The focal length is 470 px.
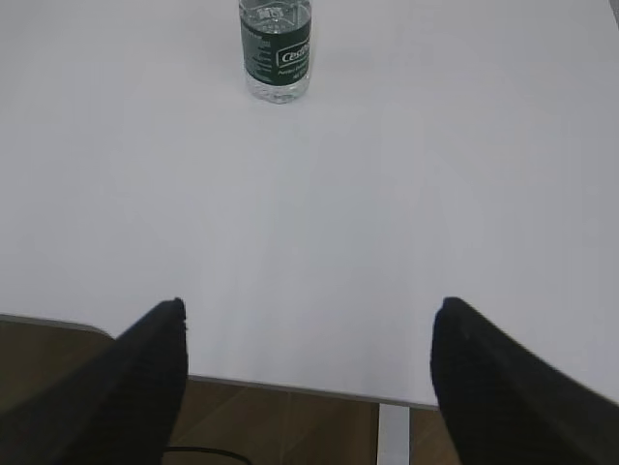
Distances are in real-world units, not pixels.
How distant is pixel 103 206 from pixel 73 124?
0.09m

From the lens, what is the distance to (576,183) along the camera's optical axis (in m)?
0.40

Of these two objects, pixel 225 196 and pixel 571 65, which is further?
pixel 571 65

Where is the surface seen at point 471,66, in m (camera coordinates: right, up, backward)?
(0.157, 0.146, -0.469)

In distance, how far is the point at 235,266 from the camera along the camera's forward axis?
13.81 inches

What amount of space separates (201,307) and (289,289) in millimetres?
63

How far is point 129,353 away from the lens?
9.0 cm

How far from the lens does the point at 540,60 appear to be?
0.48 meters

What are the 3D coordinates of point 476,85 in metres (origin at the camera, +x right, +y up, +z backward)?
(0.157, 0.123, -0.456)

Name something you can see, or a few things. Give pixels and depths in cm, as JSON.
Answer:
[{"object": "bottle", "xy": [277, 46], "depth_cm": 37.7}]

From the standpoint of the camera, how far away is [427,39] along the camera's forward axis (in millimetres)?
487

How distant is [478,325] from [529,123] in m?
0.39

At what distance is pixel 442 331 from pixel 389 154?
312 mm

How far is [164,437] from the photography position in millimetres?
103

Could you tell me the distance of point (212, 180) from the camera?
388 mm

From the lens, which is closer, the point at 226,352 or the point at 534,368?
the point at 534,368

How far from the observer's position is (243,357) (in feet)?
1.04
